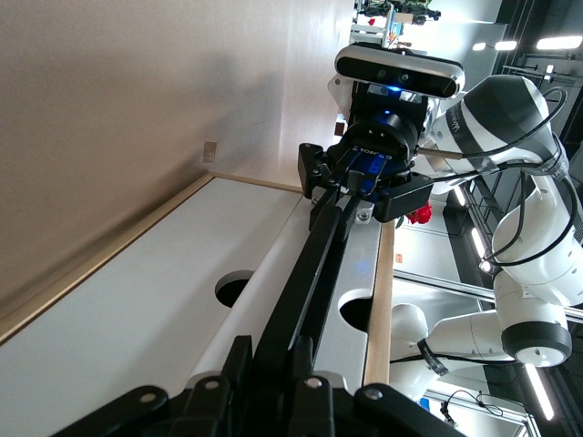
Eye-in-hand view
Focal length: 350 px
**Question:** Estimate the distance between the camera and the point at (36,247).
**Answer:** 20.2 centimetres

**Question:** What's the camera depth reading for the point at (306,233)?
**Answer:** 28.8 centimetres

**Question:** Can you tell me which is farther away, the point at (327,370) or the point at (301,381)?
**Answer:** the point at (327,370)

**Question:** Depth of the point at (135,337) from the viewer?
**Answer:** 19.7 centimetres

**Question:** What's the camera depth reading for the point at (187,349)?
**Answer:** 19.3 centimetres

